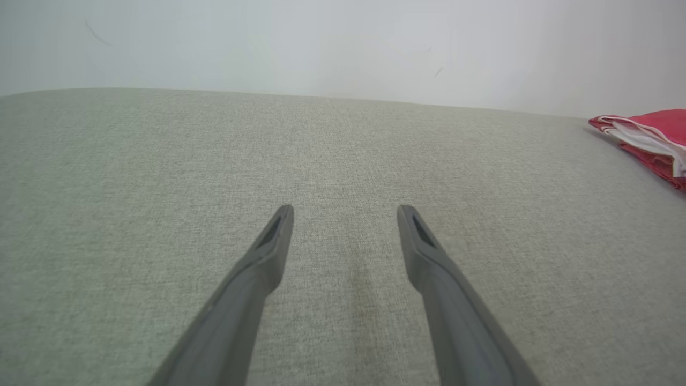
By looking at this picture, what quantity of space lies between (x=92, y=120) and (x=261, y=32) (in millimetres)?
269

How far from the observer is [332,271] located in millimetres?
133

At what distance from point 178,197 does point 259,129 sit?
94mm

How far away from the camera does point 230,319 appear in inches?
2.42

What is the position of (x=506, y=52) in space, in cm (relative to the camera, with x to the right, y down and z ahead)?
(30.8, -24.8, 47.2)

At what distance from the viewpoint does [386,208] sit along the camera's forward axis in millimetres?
168

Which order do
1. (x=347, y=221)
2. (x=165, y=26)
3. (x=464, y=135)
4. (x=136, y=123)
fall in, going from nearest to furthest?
(x=347, y=221)
(x=136, y=123)
(x=464, y=135)
(x=165, y=26)

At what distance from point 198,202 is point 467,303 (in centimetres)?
15.1

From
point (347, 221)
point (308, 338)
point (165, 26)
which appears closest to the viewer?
point (308, 338)

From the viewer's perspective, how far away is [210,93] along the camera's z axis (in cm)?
29.0

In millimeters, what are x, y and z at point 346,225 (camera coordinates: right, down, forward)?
(3, 24, 155)

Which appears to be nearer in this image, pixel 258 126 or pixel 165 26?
pixel 258 126

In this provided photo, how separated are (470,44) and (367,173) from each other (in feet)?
1.357

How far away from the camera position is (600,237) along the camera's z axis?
0.584 ft

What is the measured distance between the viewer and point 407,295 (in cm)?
12.9

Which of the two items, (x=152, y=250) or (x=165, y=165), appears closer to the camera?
(x=152, y=250)

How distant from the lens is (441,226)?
164 mm

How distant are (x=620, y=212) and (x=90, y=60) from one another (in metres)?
0.678

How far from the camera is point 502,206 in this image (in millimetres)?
186

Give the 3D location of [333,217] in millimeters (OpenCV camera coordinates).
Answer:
(-5, 20, 158)

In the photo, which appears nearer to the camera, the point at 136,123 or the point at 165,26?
the point at 136,123

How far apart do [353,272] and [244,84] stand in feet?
1.357

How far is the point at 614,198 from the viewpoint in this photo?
0.218 metres
